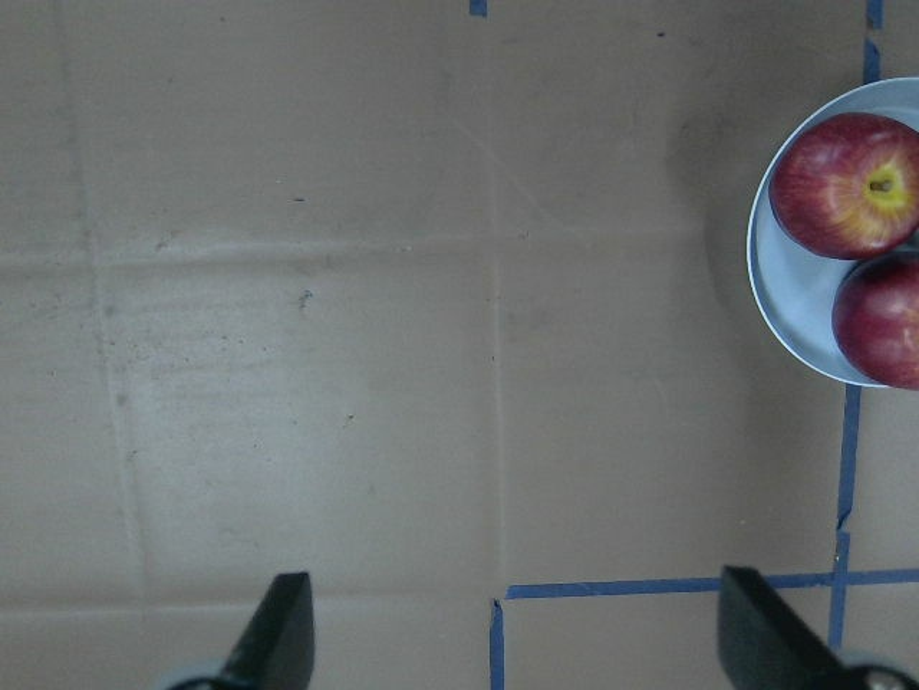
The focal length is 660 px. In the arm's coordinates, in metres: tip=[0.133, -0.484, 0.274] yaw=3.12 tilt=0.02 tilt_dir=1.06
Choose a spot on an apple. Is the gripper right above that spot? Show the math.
Apple: at (843, 187)
Spot straight below the gripper: (487, 387)
Error right in the picture ≈ 0.186 m
Error up in the picture ≈ 0.115 m
Picture right, in the arm's axes = (cos(yaw), sin(yaw)) = (cos(3.12), sin(3.12)) = (-1.000, 0.022)
Picture up, in the arm's axes = (-sin(yaw), cos(yaw)) = (-0.022, -1.000)
Move = error right * picture right + error up * picture up = 0.186 * (-1.000, 0.022) + 0.115 * (-0.022, -1.000) = (-0.189, -0.111) m
New position = tip + move = (0.133, -0.484) + (-0.189, -0.111) = (-0.056, -0.595) m
Distance to move = sqrt((-0.189)^2 + (-0.111)^2) = 0.219 m
Lined up (within 0.02 m)? 0.219 >= 0.02, so no
